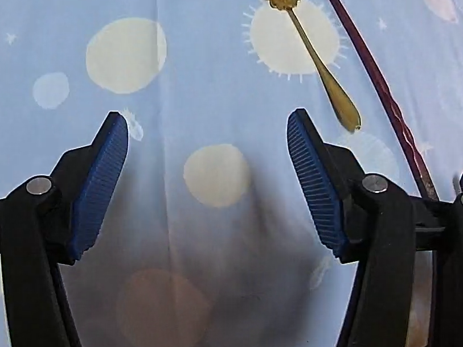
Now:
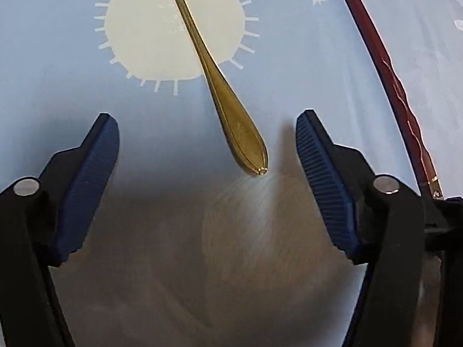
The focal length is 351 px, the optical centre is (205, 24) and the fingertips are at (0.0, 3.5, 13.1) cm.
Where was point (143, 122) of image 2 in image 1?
[282, 99]
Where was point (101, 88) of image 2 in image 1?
[251, 79]
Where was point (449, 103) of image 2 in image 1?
out of view
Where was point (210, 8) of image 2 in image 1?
[317, 30]
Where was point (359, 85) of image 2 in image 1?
[412, 83]
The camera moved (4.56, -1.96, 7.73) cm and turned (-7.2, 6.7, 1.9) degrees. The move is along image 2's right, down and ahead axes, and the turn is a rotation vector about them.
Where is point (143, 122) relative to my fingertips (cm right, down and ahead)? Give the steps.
In image 1: (282, 99)
Lens distortion: small
With the camera's turn undone = (282, 99) rotated by (7.2, -6.7, -1.9) degrees = (240, 51)
Shift in x = 240 - 143 = 97 px
Pixels from centre = 240 - 205 = 35 px
Depth = (focal length * move right - pixels from centre * move ahead) / shift = (351 * 4.56 - 35 * 7.73) / 97 = (1600.56 - 270.55) / 97 = 1330.01 / 97 = 13.7 cm
Right of the camera ≈ -2.5 cm
Down from the camera ≈ 4.0 cm
Offset = (right, down, depth) - fingertips = (-2.5, 4.0, 13.7) - (0.0, 3.5, 13.1) = (-2.5, 0.5, 0.6) cm
Is that point where the fingertips would close? maybe
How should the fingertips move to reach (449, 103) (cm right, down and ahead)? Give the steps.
In image 1: out of view, so can't triangulate
Estimated depth ≈ 14.4 cm
Right of the camera ≈ 12.4 cm
Down from the camera ≈ 4.1 cm
Offset = (right, down, depth) - fingertips = (12.4, 4.1, 14.4) - (0.0, 3.5, 13.1) = (12.4, 0.6, 1.3) cm
Is that point where the fingertips would close? no
